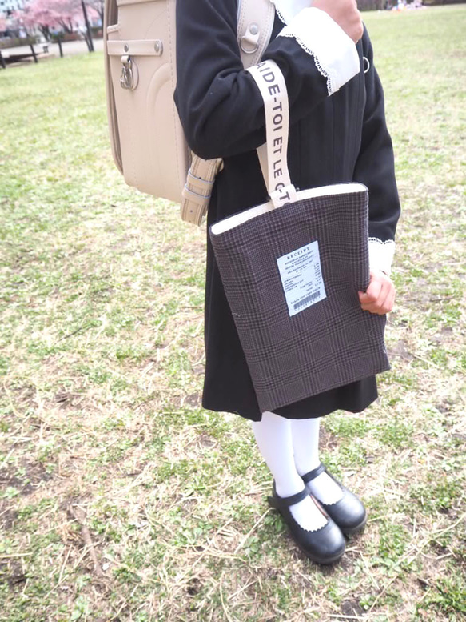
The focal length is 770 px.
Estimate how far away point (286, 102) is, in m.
1.037
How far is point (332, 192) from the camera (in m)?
1.100
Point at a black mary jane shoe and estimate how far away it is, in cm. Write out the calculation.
Position in the image: (305, 539)
Edge pixels: (272, 489), (338, 559)
Span in pixels = √((338 − 272)² + (559 − 489)²) = 96 px
Actual span ≈ 18.6 cm
Depth = focal length × actual span ÷ span in pixels = 770 × 18.6 ÷ 96 = 149.2 cm
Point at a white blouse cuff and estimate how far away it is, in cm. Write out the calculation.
Position in the image: (324, 46)
Edge pixels: (299, 12), (350, 79)
Span in pixels = √((350 − 299)² + (79 − 12)²) = 84 px
Actual span ≈ 11.4 cm
Depth = focal length × actual span ÷ span in pixels = 770 × 11.4 ÷ 84 = 104.5 cm
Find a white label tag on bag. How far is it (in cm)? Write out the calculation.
Position in the image: (301, 278)
Edge pixels: (300, 311), (303, 246)
Span in pixels = √((303 − 300)² + (311 − 246)²) = 65 px
Actual span ≈ 9.6 cm
Depth = focal length × actual span ÷ span in pixels = 770 × 9.6 ÷ 65 = 113.7 cm
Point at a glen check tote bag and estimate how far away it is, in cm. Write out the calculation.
Position in the image: (298, 274)
Edge pixels: (269, 61), (312, 395)
Span in pixels = √((312 − 269)² + (395 − 61)²) = 337 px
Actual span ≈ 50.1 cm
Depth = focal length × actual span ÷ span in pixels = 770 × 50.1 ÷ 337 = 114.5 cm
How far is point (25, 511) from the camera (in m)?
1.695
